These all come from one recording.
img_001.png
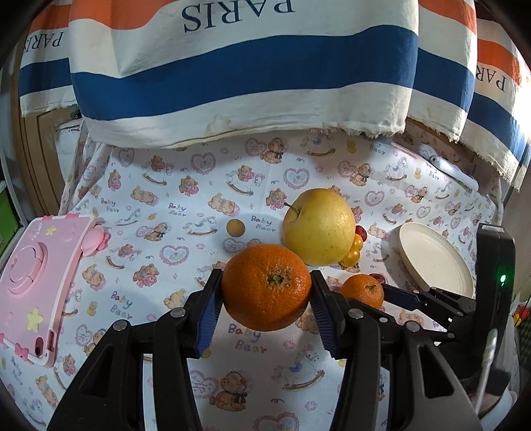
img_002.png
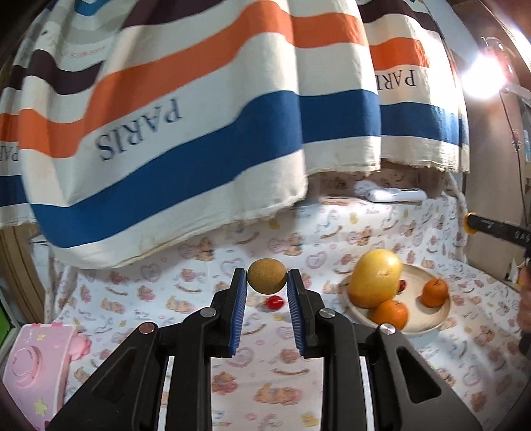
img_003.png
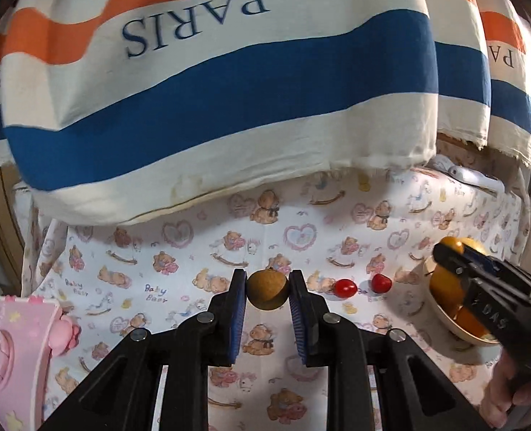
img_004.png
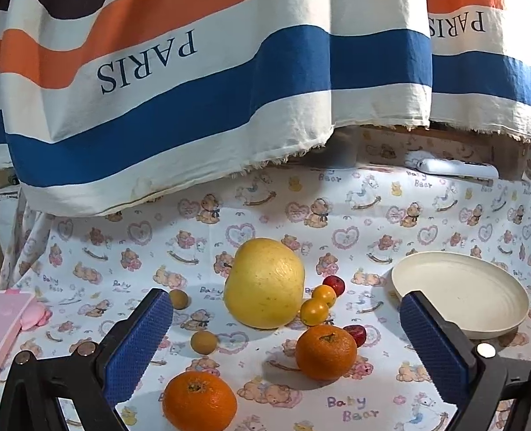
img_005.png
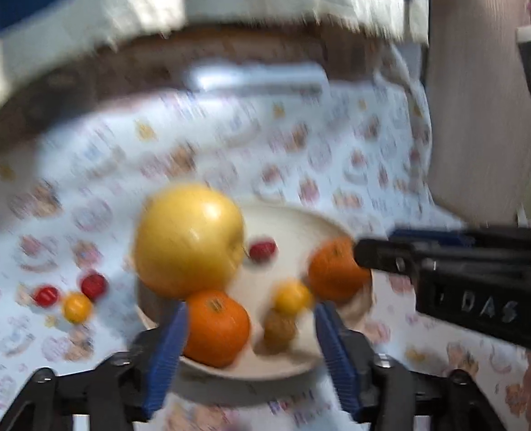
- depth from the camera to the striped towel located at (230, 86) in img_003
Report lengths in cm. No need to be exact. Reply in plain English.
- Roughly 14cm.
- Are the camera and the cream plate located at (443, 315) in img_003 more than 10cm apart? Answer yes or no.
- Yes.
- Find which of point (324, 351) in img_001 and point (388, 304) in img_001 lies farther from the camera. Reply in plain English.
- Point (388, 304) in img_001 is further.
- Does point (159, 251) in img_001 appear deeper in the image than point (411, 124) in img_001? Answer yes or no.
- No.
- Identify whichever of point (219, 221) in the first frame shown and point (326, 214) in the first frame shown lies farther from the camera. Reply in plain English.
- Point (219, 221) in the first frame shown is the more distant one.
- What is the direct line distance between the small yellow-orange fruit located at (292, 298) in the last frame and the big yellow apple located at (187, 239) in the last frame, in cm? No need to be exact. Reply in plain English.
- Approximately 8cm.
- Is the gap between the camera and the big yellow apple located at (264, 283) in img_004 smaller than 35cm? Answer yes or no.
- Yes.
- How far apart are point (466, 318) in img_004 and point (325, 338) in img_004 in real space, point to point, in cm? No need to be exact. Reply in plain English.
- 18cm
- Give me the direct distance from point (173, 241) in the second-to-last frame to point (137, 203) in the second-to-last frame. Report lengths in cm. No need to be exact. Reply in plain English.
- roughly 8cm
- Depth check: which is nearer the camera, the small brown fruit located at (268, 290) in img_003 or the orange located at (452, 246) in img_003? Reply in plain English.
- Pretty sure it's the small brown fruit.
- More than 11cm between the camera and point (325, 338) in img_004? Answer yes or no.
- Yes.
